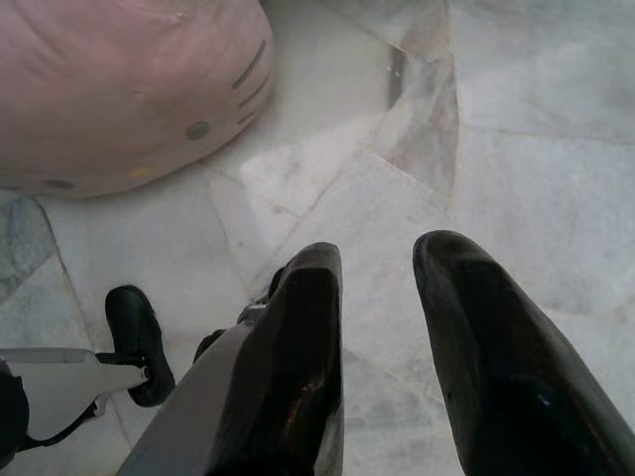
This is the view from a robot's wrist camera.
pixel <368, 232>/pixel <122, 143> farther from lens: Pixel <368, 232>.
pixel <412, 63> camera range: 63.6 centimetres.
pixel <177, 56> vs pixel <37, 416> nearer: Pixel <37, 416>.
